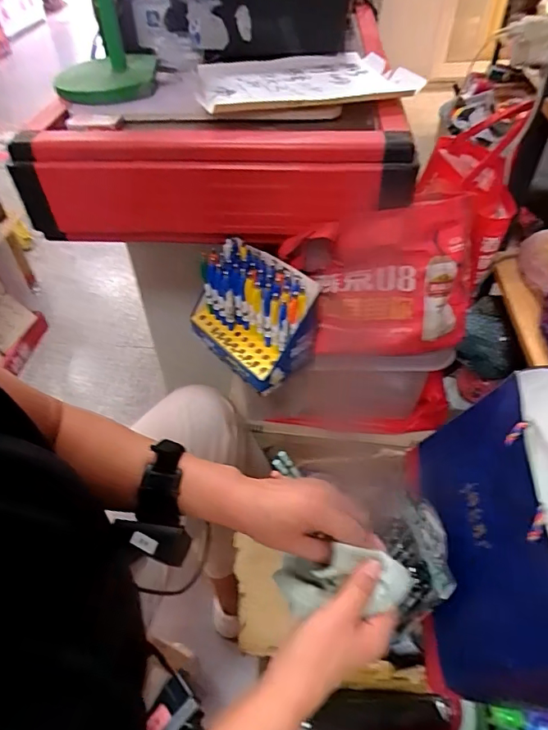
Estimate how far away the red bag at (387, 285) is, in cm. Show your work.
Endpoints: (278, 254), (471, 254)
Actual size ≈ 27.4 cm
Size in pixels = 471 − 278 = 193 px
Focal length ≈ 470 px
Depth = focal length × actual size ÷ size in pixels = 470 × 27.4 ÷ 193 = 66.7 cm
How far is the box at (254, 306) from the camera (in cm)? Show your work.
Endpoints: (203, 271), (313, 342)
Actual size ≈ 18.9 cm
Size in pixels = √((313 − 203)² + (342 − 271)²) = 131 px
Depth = focal length × actual size ÷ size in pixels = 470 × 18.9 ÷ 131 = 67.8 cm
